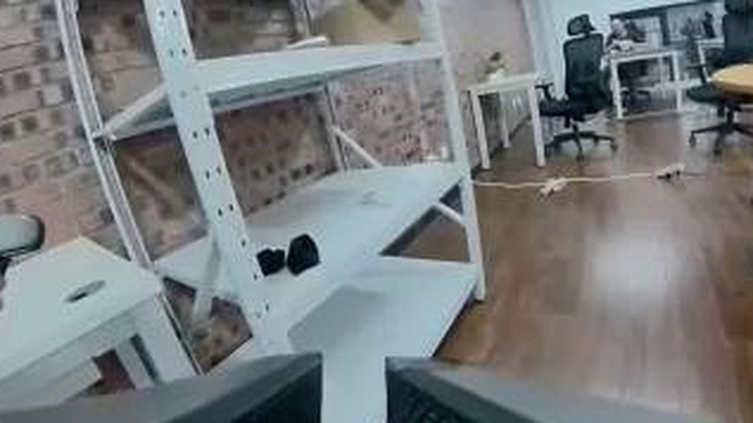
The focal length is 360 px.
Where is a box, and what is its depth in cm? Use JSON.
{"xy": [383, 15], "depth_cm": 90.2}
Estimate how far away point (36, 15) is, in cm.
76.9
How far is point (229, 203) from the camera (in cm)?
52.9
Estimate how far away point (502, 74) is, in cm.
324.8
